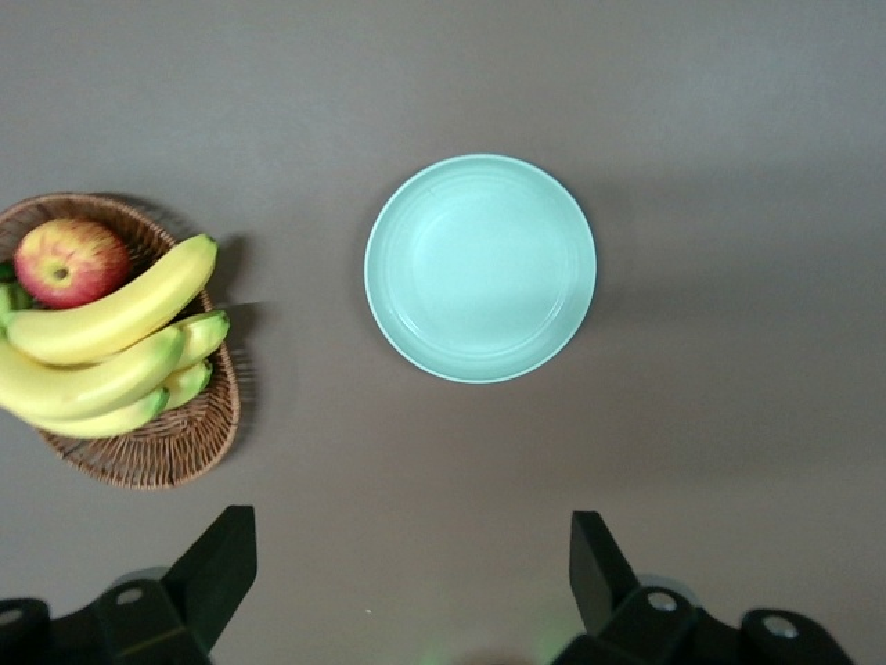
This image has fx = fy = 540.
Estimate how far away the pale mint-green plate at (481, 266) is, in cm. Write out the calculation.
Physical span ≈ 19.9 cm
Edge pixels: (398, 350), (561, 187)
Apparent span = √((561 - 398)² + (350 - 187)²) = 231 px
Depth = focal length × physical span / apparent span = 540 × 19.9 / 231 = 46.5 cm
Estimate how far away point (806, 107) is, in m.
0.45
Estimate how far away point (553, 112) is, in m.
0.45
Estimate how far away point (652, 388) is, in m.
0.52
